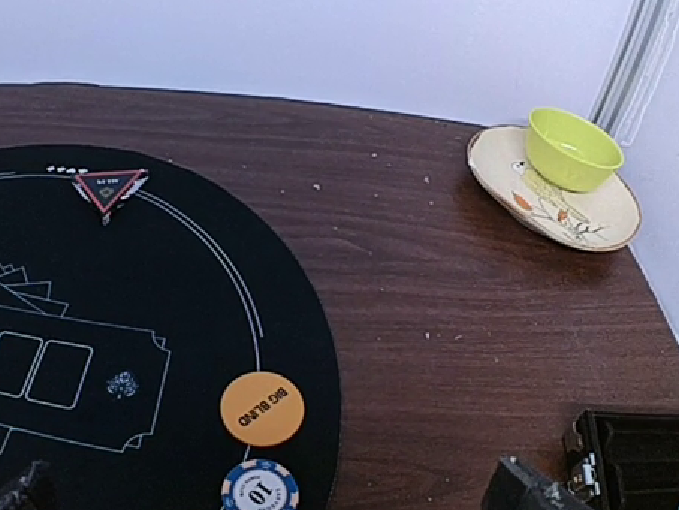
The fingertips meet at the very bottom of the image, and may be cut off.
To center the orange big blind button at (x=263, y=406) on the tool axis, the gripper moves 0.5 cm left and 12.0 cm down.
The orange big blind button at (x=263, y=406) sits 19.7 cm from the gripper's fingertips.
